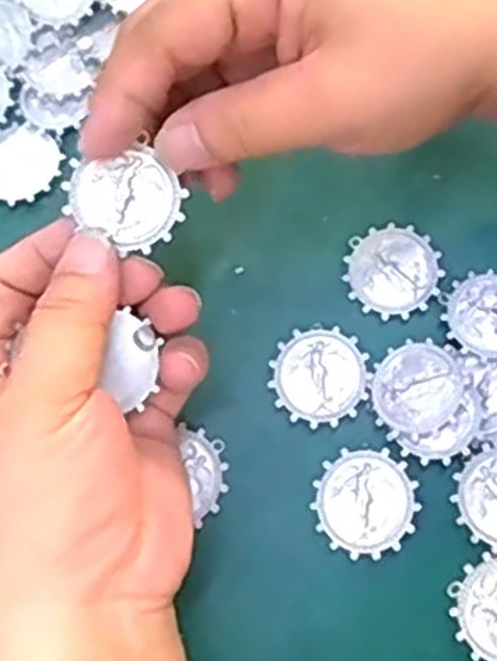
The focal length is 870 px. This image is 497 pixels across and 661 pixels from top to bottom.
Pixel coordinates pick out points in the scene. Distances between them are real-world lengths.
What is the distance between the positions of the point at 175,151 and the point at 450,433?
0.129m

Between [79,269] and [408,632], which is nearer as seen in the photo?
[79,269]

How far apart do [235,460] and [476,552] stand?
0.278 feet

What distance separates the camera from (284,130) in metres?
0.229

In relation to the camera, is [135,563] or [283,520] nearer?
[135,563]

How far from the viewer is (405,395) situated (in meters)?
0.293

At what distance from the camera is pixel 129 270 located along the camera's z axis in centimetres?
25.8

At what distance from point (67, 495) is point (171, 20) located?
123 mm

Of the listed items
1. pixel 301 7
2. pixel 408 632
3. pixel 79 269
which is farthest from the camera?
pixel 408 632

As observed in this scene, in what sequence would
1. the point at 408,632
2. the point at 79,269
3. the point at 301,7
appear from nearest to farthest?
the point at 301,7 → the point at 79,269 → the point at 408,632

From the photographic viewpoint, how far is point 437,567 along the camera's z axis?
28.9 centimetres

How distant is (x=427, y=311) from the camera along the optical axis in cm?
30.3

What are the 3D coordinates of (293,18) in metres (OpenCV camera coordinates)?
(0.012, -0.082, 0.221)

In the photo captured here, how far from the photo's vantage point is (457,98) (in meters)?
0.231

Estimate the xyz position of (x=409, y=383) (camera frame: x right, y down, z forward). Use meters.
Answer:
(0.054, 0.018, 0.294)

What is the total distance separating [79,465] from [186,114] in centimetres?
9.8

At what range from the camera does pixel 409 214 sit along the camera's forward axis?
1.035 feet

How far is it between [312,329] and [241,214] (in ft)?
0.169

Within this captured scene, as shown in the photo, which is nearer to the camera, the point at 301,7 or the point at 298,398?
the point at 301,7

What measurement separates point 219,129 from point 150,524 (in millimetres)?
108

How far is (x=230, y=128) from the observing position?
0.766 ft

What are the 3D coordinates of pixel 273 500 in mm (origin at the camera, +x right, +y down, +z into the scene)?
(9, 56, 299)

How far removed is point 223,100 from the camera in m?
0.235
